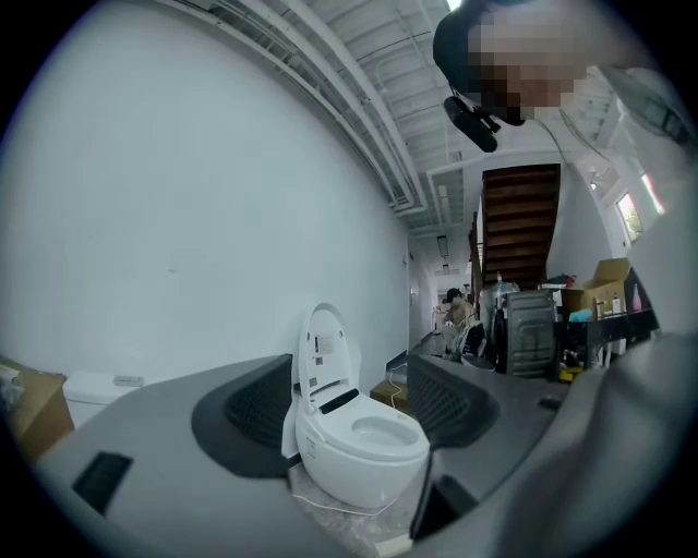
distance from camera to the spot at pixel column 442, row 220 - 2.61 metres
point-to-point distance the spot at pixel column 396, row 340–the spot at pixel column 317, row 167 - 2.02 metres
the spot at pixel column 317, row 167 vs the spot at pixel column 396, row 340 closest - the spot at pixel column 317, row 167
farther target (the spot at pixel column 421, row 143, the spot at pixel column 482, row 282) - the spot at pixel column 482, row 282
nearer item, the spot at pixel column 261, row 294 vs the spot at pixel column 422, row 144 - the spot at pixel column 261, row 294
